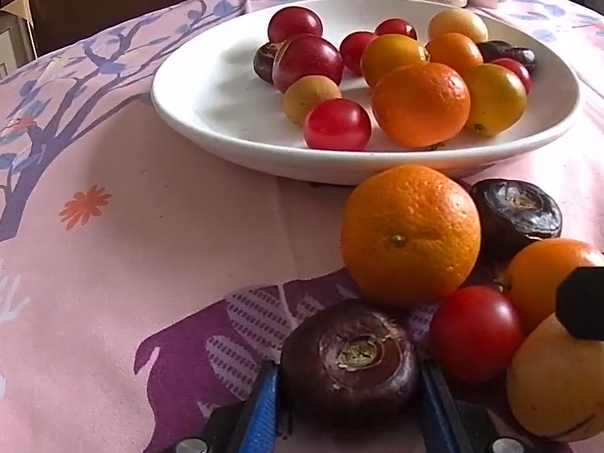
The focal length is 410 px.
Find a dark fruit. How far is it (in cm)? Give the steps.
Position in the image: (347, 366)
Edges: (280, 364), (418, 364)
Size in pixels = 418 − 280 = 138 px
True size ≈ 3.9 cm
Distance = focal length × true size / size in pixels = 410 × 3.9 / 138 = 11.6 cm
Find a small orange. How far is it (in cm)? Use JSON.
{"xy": [410, 225], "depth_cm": 11.8}
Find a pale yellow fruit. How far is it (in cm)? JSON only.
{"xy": [569, 387], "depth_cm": 9.3}
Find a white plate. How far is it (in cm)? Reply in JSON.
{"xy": [207, 93], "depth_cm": 22.7}
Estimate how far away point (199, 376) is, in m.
0.130
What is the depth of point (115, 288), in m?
0.153
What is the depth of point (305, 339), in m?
0.116
